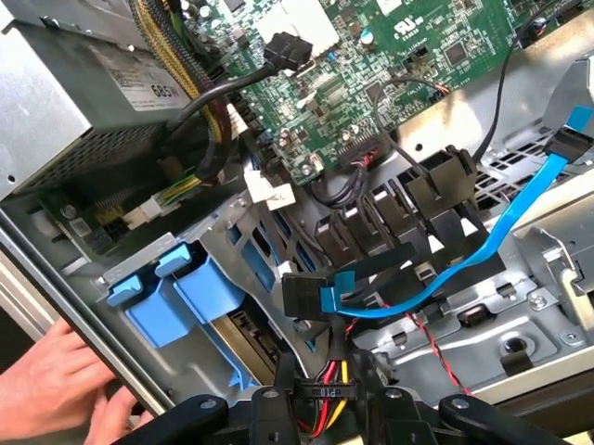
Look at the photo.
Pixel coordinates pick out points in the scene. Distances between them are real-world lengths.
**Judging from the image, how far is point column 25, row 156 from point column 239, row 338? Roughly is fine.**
13 cm

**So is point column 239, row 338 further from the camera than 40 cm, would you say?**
no

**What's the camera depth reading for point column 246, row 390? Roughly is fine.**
22 cm

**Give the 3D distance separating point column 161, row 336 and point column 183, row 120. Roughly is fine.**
12 cm

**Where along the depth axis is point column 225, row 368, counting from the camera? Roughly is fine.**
25 cm

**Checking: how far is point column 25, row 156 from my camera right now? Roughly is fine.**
15 cm

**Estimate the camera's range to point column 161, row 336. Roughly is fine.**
19 cm

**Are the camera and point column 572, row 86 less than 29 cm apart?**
yes

